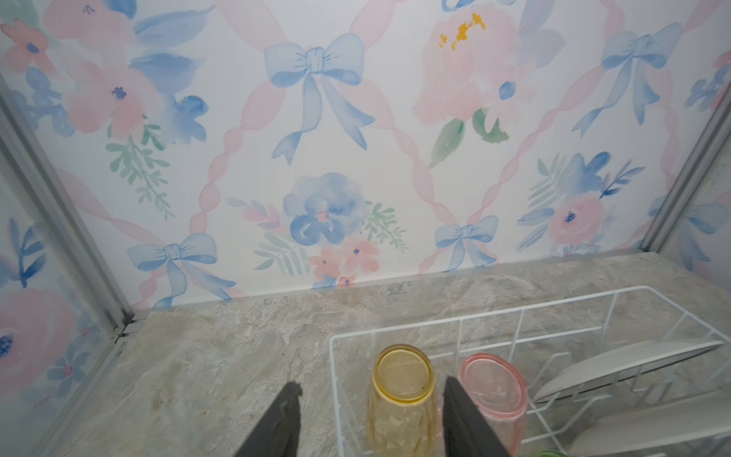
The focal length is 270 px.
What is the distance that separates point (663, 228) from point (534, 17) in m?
0.586

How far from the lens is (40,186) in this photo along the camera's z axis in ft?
1.263

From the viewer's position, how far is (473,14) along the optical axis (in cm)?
42.2

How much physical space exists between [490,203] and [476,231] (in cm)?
6.2

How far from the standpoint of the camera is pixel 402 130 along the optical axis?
473 millimetres

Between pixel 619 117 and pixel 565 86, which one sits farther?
pixel 619 117

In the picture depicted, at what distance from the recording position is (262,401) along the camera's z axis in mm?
359

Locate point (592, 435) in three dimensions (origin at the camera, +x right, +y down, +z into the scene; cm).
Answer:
(21.7, 18.5, 25.6)

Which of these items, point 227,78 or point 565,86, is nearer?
point 227,78

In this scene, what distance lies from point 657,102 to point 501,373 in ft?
2.034

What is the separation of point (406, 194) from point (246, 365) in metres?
0.378

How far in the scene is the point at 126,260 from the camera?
47.5cm

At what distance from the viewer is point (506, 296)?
1.728 ft

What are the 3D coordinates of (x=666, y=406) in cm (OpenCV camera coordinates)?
(25.6, 14.1, 22.8)

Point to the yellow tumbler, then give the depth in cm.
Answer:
[402,394], 25.1 cm

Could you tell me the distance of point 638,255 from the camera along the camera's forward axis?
2.101 feet

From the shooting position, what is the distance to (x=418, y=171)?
0.509m

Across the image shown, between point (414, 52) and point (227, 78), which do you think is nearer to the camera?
point (227, 78)
